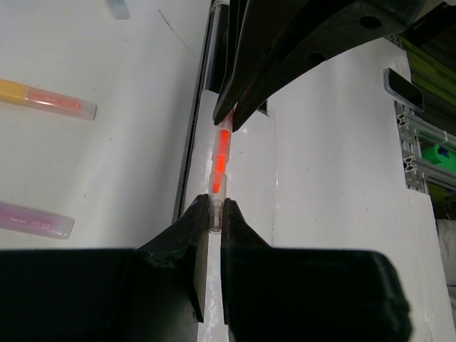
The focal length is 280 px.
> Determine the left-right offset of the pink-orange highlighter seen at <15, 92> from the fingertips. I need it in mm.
Best guess: 239 mm to the left.
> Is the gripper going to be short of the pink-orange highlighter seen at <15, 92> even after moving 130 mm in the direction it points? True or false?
true
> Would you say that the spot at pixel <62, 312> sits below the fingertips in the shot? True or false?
True.
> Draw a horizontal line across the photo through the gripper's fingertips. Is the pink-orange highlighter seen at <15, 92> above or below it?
The pink-orange highlighter seen at <15, 92> appears above the gripper's fingertips in the photo.
